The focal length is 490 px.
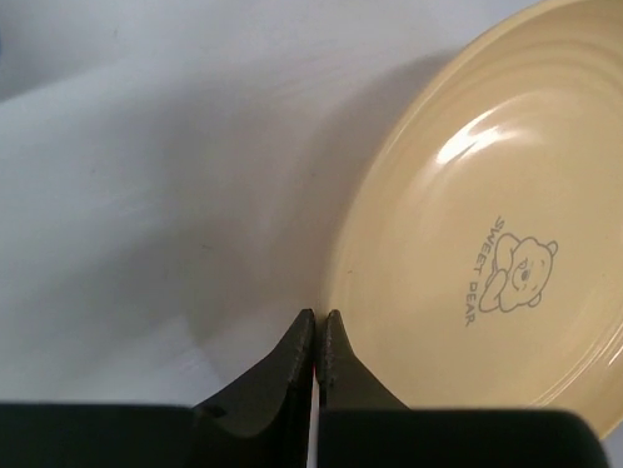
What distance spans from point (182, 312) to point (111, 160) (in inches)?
2.13

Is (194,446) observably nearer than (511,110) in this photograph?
Yes

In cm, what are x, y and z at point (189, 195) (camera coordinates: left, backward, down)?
(4.1, -17.1, -1.3)

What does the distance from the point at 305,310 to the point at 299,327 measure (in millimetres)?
17

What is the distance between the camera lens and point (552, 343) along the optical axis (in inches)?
8.44

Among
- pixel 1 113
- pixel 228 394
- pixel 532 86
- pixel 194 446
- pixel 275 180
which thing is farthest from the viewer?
pixel 275 180

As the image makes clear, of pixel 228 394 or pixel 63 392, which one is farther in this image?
pixel 63 392

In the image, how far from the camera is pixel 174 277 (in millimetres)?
168

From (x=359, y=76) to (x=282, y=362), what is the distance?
142 mm

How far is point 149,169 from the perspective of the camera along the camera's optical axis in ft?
0.536

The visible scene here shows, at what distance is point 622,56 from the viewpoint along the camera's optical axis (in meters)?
0.163

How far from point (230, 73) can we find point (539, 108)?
0.109 metres

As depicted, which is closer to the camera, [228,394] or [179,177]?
[228,394]

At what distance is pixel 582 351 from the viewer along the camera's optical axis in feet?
0.719

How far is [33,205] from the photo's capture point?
146 millimetres

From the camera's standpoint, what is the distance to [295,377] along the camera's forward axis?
0.304 ft

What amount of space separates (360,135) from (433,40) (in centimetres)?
6.5

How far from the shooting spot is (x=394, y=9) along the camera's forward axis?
216 millimetres

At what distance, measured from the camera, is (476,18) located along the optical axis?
24.7 centimetres

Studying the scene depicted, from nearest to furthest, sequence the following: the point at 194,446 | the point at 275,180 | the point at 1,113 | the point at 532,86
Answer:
the point at 194,446 < the point at 1,113 < the point at 532,86 < the point at 275,180

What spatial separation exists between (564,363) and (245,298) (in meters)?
0.151

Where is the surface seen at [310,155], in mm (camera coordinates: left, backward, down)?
(0, -193, -30)

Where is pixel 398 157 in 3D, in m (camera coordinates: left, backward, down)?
(-0.028, -0.157, -0.024)
